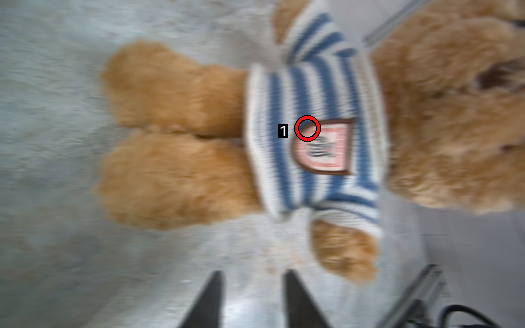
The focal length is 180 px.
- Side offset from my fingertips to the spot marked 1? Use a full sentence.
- Measured left/right from the fingertips, the spot marked 1 sits 0.033 m to the right.
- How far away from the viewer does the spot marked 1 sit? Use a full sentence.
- The spot marked 1 lies at roughly 0.108 m from the camera.
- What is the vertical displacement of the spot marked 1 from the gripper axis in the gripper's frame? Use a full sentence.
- Seen from the wrist camera, the spot marked 1 sits off the gripper axis vertically, at 0.062 m up.
